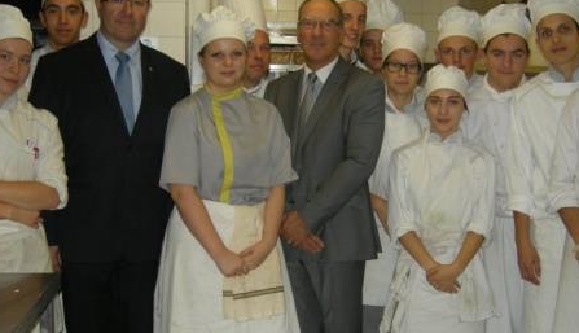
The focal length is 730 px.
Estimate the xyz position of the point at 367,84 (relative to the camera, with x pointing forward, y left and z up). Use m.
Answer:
(2.53, -0.27, 0.28)

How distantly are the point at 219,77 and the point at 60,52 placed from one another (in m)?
0.64

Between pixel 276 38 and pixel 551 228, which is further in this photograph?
pixel 276 38

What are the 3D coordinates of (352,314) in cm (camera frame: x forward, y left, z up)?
(254, -22, -52)

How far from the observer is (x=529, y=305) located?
7.66 feet

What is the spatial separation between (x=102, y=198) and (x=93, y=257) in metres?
0.19

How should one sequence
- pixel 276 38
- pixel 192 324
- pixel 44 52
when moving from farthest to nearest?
pixel 276 38 → pixel 44 52 → pixel 192 324

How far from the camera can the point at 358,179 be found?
2.46 meters

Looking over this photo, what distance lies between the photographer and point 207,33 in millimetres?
2267

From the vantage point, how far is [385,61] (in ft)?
8.95

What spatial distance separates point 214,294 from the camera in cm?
219

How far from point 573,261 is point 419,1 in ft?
16.2

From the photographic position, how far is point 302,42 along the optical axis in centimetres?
259

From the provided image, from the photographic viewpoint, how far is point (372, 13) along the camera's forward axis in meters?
3.30

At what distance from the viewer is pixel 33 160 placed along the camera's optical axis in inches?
88.5

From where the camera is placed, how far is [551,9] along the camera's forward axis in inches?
93.5

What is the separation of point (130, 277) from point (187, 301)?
38 cm

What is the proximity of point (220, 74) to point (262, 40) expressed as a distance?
0.84m

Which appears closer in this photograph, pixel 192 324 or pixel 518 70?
pixel 192 324

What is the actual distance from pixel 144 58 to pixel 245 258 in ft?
2.74

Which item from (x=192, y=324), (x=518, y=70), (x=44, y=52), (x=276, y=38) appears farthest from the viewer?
(x=276, y=38)

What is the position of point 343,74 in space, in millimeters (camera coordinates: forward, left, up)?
(2586, -194, 328)

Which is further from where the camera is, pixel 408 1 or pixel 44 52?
pixel 408 1
